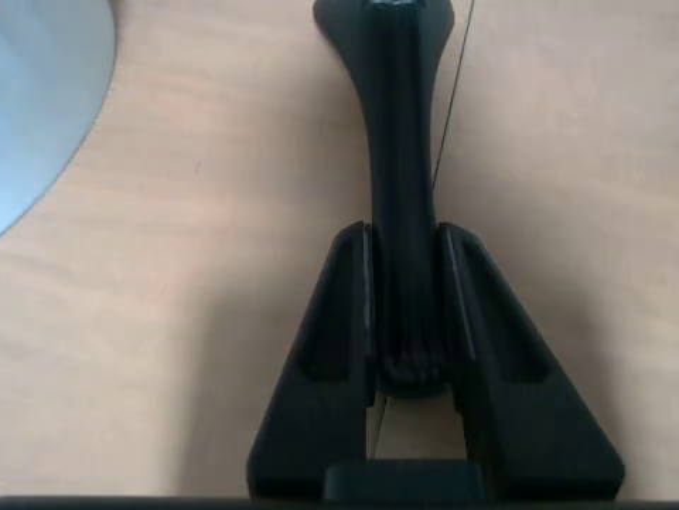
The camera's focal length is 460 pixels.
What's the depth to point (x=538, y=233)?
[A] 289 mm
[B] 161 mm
[B]
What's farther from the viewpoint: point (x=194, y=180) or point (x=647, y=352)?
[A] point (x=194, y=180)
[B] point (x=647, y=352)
[A]
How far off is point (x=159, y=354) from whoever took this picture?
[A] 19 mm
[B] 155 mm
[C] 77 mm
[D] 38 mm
[B]
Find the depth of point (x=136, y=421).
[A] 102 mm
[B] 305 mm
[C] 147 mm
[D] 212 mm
[C]
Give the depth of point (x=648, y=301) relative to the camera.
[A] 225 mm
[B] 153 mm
[B]
